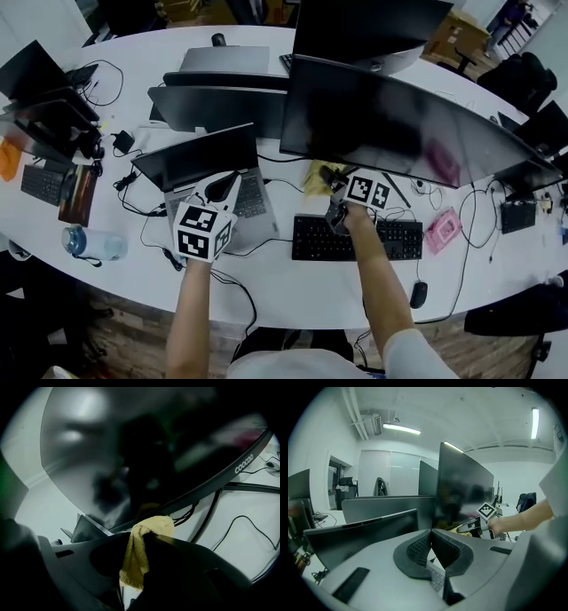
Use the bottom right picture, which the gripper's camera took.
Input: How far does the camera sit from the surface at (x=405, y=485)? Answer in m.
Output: 2.478 metres.
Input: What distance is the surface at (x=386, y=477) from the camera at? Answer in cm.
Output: 208.9 centimetres.
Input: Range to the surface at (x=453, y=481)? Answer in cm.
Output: 24.8 centimetres.
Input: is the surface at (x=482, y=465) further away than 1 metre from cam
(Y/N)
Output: Y.
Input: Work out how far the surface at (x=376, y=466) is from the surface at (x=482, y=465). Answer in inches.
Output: 190.6 inches.
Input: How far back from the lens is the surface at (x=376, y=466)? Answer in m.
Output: 1.834 metres.
